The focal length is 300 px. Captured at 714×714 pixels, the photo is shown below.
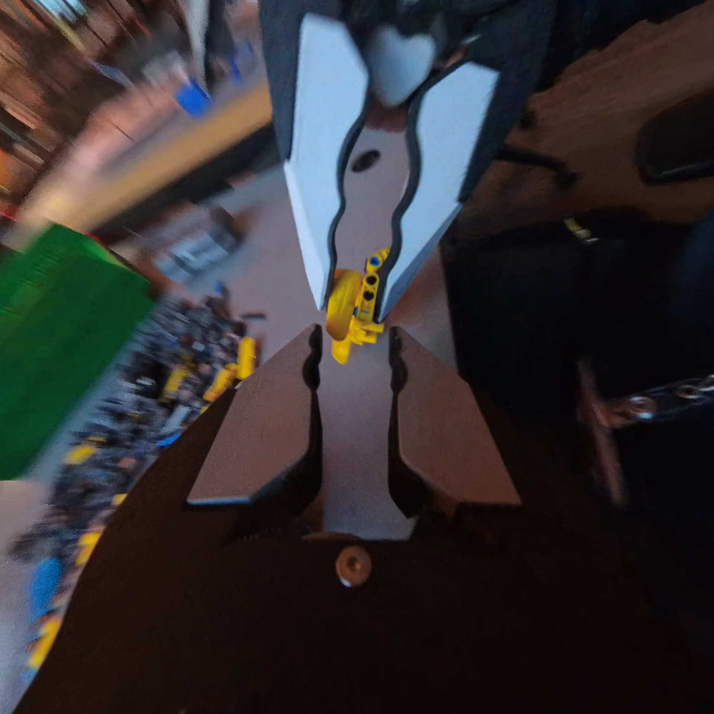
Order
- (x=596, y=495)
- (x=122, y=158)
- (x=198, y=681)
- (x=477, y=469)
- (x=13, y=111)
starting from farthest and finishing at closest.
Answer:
1. (x=13, y=111)
2. (x=122, y=158)
3. (x=596, y=495)
4. (x=477, y=469)
5. (x=198, y=681)

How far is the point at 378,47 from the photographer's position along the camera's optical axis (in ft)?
0.37

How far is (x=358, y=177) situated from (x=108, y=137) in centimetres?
40.6

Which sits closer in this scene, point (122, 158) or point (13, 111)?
point (122, 158)

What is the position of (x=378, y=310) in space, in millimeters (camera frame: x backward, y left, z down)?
(-150, -11, -23)

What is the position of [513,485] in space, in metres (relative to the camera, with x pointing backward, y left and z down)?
(-0.067, -0.035, 0.029)

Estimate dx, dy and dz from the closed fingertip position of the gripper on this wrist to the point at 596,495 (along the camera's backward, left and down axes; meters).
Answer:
(-0.007, -0.127, 0.089)

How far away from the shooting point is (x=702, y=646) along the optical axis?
11.9 cm

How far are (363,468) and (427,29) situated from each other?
0.20 m

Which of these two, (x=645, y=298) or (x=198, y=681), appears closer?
(x=198, y=681)

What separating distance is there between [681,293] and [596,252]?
95 mm

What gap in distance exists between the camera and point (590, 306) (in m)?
0.20

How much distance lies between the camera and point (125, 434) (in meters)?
0.29

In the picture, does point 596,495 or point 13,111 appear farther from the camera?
point 13,111

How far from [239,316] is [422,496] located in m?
0.28

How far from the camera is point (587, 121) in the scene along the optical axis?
1044mm

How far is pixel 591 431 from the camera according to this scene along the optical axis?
6.65 inches

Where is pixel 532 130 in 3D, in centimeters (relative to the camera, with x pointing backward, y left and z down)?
(-112.8, -66.0, -85.4)

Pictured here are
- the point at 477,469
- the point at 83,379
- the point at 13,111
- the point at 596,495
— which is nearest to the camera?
the point at 477,469

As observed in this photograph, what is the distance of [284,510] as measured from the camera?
0.228 ft

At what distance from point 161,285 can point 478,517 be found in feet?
1.56

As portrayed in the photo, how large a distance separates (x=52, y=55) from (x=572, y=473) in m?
5.25

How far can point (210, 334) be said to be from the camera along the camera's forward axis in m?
0.30

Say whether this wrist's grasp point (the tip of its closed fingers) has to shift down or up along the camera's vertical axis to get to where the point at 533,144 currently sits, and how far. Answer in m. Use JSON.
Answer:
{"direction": "up", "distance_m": 0.764}

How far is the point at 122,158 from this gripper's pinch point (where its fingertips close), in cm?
53.2

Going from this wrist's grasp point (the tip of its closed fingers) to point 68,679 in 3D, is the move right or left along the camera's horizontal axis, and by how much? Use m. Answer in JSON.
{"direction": "left", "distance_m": 0.040}

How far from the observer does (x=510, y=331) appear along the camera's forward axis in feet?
0.72
